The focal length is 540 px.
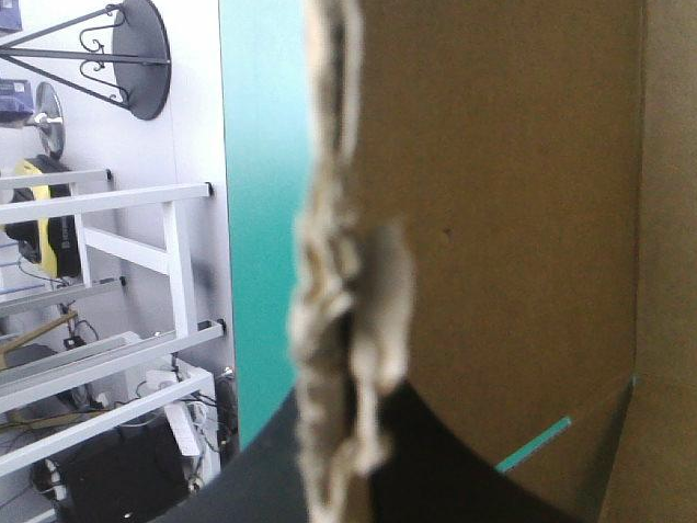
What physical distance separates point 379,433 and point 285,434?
0.014 m

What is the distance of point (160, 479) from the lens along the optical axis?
2.677 m

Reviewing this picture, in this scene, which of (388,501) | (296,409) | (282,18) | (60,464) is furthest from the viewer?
(60,464)

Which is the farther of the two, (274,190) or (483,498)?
(274,190)

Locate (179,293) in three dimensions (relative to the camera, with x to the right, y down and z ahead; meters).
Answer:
(-0.832, 0.155, 2.679)

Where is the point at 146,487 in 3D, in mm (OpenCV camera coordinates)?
(-953, 1063, 2632)

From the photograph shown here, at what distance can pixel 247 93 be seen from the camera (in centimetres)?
46.2

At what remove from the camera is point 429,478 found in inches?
2.69

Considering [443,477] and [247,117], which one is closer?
[443,477]

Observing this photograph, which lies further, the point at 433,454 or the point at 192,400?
the point at 192,400

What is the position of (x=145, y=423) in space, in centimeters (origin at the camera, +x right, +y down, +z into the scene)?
(-97.1, 77.3, 264.7)

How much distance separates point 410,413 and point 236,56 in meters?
0.440

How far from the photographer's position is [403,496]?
0.210 ft

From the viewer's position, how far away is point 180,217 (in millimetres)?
2675

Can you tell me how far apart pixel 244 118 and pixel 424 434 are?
43.2cm

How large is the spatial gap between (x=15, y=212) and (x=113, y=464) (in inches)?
48.01

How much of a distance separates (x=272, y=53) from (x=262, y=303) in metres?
0.222

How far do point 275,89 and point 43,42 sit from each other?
137.35 inches

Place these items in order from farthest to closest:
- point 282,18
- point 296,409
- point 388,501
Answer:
point 282,18
point 296,409
point 388,501

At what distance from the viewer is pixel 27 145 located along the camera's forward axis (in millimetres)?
4099

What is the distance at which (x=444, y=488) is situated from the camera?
0.216 feet

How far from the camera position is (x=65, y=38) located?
318.3 cm

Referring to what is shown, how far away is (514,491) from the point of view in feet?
0.214
